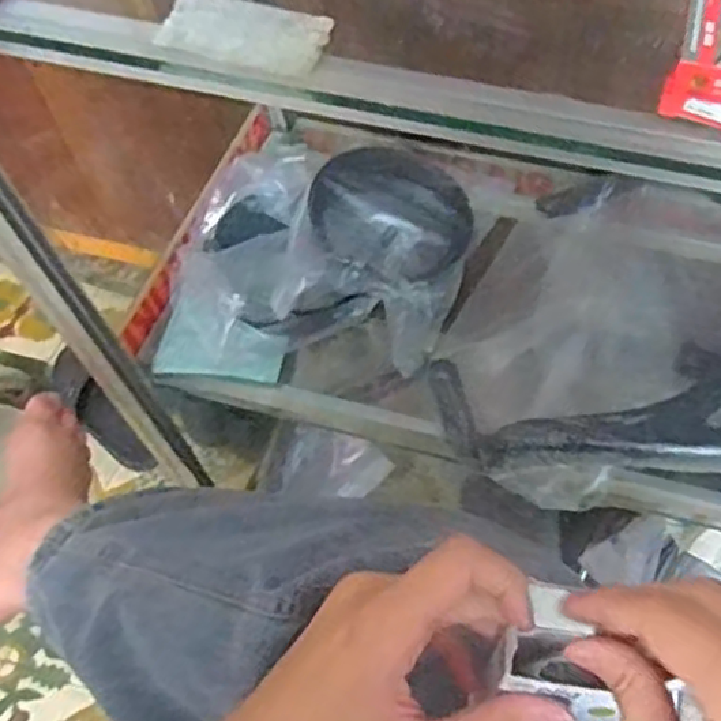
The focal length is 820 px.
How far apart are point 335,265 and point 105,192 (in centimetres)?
68.8

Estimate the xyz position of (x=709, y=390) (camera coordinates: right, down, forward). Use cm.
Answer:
(26.9, 2.3, 59.5)

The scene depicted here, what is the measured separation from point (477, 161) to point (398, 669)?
70.2 cm

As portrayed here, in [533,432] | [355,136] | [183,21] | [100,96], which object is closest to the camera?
[183,21]

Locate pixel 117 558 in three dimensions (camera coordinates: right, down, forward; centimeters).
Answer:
(-15.9, 13.4, 57.8)

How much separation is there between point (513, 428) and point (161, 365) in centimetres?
34.5

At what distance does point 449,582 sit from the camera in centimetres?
29.7

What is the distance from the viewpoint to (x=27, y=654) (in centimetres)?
113.6

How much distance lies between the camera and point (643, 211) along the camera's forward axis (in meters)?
0.77

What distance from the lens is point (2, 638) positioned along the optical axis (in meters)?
1.15

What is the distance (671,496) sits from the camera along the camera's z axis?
660 mm

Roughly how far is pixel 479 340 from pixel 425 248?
109 mm

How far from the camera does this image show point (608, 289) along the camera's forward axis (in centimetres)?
71.5

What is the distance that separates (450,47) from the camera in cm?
91.7

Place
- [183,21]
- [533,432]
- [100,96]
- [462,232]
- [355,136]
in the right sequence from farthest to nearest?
[100,96], [355,136], [462,232], [533,432], [183,21]

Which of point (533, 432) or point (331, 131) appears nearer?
point (533, 432)

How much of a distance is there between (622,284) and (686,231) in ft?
0.36

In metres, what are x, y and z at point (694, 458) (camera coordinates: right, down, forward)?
(0.250, 0.073, 0.578)

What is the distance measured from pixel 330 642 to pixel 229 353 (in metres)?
0.48

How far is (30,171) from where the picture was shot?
1.22 metres

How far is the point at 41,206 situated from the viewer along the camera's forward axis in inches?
49.46

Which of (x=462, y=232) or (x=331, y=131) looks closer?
(x=462, y=232)

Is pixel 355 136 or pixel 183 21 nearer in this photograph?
pixel 183 21
